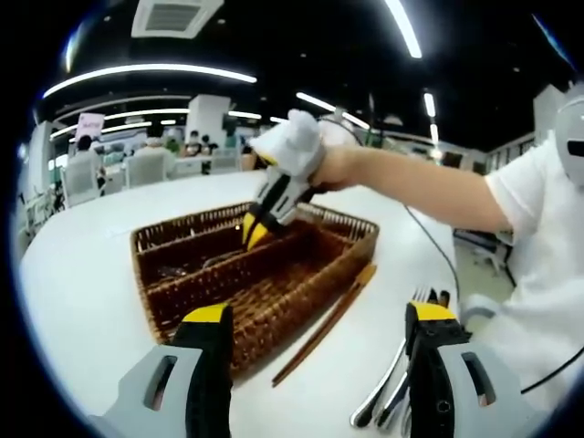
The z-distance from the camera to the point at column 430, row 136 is 3.572 m.
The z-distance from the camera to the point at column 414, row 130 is 3.694 m.
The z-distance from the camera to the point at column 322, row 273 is 0.184 m.
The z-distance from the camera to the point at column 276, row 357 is 0.139 m.
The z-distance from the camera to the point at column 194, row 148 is 2.634 m.
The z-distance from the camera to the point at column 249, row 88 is 3.406 m.
